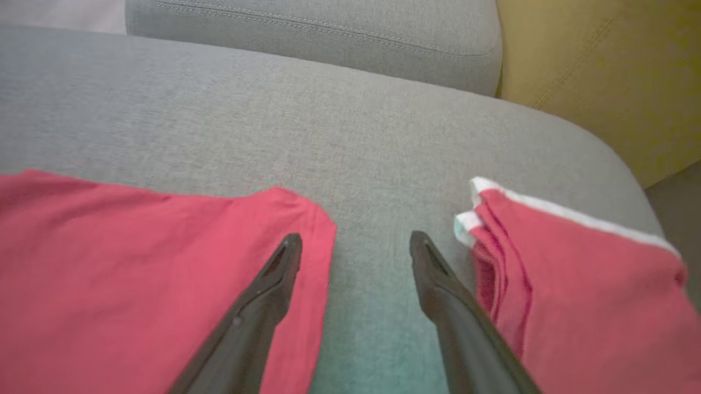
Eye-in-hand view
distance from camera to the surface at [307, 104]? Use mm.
It's roughly 209 mm from the lens.
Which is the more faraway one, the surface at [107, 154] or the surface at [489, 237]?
The surface at [107, 154] is deeper.
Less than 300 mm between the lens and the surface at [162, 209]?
yes
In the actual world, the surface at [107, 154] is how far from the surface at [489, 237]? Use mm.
I'd say 224 mm.
